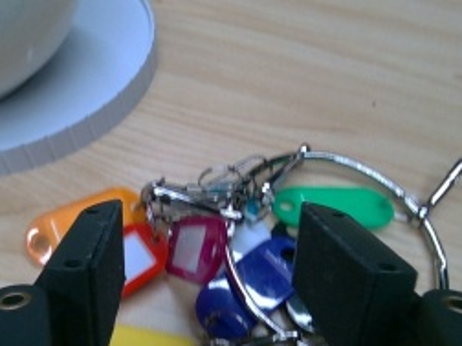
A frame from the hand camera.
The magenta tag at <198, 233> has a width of 0.021 m.
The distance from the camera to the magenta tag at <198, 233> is 0.148 m.
